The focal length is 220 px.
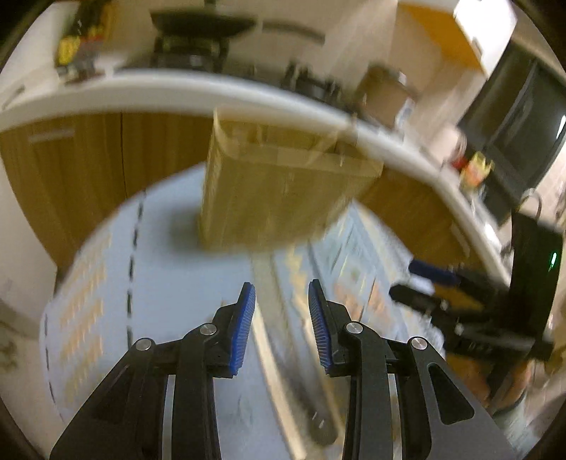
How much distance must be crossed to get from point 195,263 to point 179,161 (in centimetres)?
27.9

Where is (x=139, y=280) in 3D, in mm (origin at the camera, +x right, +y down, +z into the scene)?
(-154, 49, 193)

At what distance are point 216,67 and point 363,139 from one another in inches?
16.45

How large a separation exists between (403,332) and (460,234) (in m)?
0.65

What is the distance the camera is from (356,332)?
74mm

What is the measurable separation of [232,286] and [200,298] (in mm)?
40

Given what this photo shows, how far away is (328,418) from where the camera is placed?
17.3cm

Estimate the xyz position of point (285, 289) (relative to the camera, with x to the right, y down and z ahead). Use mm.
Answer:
(3, 67, 257)

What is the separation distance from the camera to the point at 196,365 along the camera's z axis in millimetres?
58

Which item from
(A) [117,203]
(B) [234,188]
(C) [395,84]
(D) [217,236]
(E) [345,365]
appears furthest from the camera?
(C) [395,84]

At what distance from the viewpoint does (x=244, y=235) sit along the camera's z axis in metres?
0.24

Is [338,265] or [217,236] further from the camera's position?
[338,265]

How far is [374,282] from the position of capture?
0.32 m

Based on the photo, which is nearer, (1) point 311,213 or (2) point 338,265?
(1) point 311,213

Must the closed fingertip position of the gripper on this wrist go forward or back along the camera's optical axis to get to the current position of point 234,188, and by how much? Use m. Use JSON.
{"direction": "forward", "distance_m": 0.047}

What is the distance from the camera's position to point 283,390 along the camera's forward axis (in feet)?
0.59

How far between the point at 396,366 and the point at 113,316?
236 millimetres

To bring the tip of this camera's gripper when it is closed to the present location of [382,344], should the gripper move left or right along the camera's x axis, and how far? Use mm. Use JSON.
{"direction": "right", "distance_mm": 37}

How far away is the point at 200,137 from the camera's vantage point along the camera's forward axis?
373 mm

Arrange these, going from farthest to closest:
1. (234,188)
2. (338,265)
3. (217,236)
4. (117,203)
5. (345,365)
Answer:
1. (117,203)
2. (338,265)
3. (217,236)
4. (234,188)
5. (345,365)

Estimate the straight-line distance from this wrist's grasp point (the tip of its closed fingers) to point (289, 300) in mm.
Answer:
129

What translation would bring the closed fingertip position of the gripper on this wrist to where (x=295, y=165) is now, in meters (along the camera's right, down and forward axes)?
(0.010, -0.092, 0.043)

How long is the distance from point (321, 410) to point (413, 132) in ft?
4.86

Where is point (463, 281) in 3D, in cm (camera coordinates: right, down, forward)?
(18.2, 4.7, 16.0)

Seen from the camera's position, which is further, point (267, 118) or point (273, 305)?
point (273, 305)

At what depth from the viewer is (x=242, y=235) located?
24.1 cm

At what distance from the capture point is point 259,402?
6.53 inches
